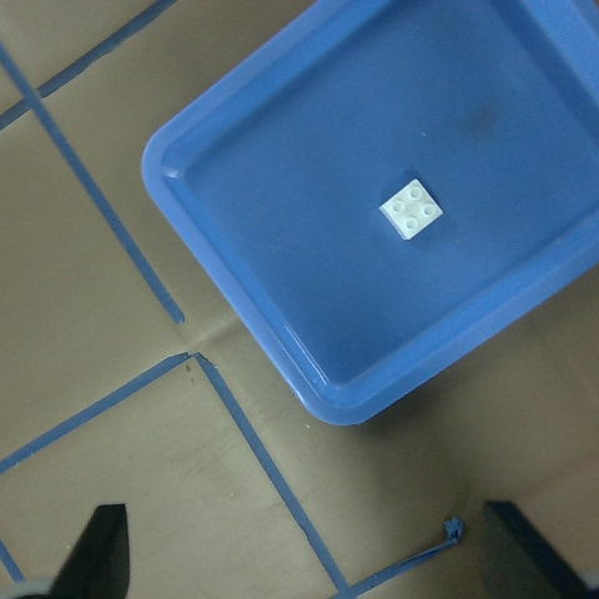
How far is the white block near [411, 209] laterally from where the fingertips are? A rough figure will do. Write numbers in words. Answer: Right by four inches
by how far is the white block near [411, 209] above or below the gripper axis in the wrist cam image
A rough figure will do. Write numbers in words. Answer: Up by four inches
